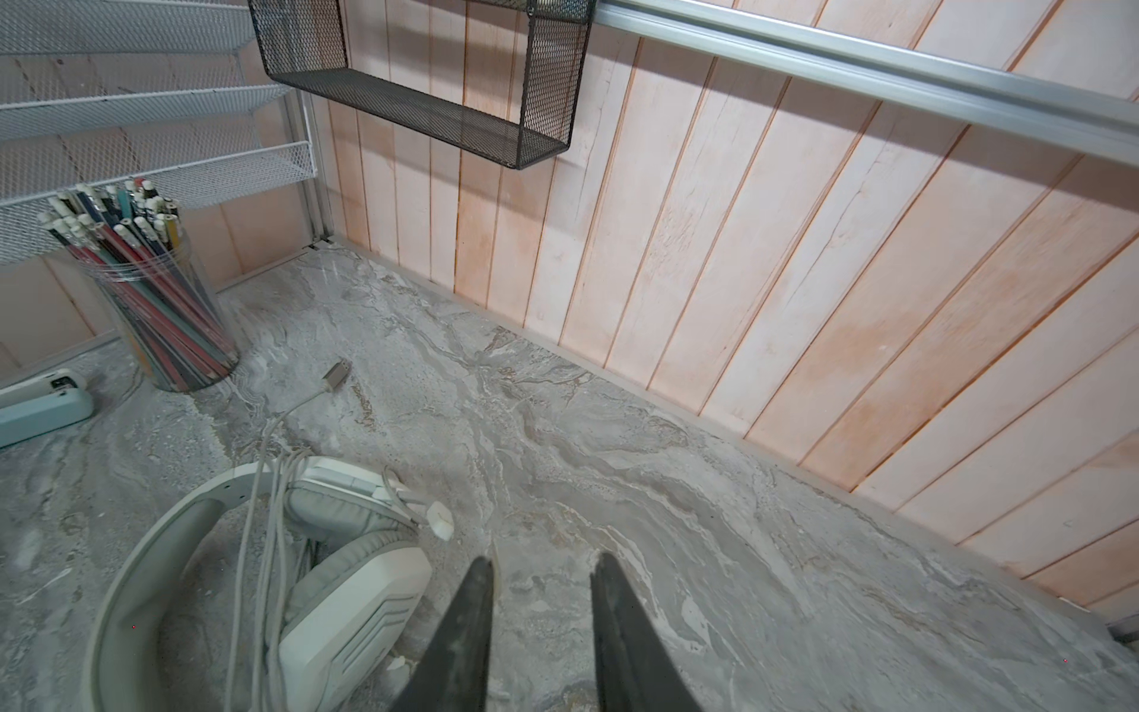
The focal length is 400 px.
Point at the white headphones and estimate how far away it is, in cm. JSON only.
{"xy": [350, 604], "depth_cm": 23.7}
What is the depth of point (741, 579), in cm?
38.6
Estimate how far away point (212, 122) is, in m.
0.522
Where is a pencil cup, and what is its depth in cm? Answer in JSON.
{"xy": [156, 290], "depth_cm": 37.2}
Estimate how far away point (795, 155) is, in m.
0.378
